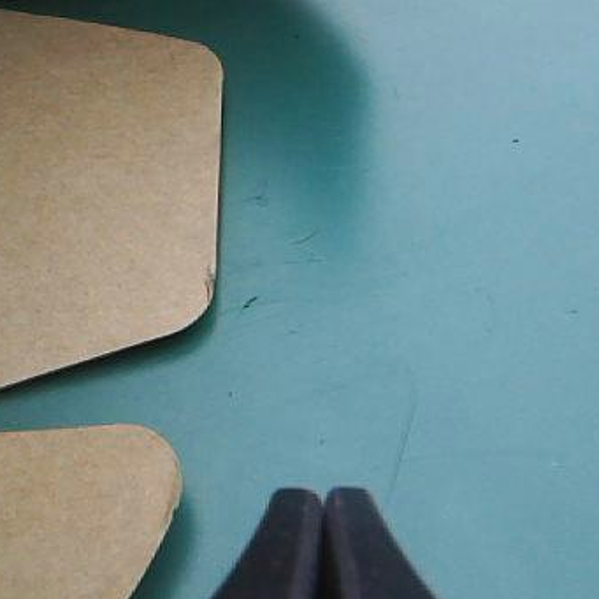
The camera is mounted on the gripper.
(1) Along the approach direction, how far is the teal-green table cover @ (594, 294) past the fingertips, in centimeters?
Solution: 16.0 cm.
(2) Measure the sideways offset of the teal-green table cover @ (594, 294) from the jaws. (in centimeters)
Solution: Right 8.9 cm.
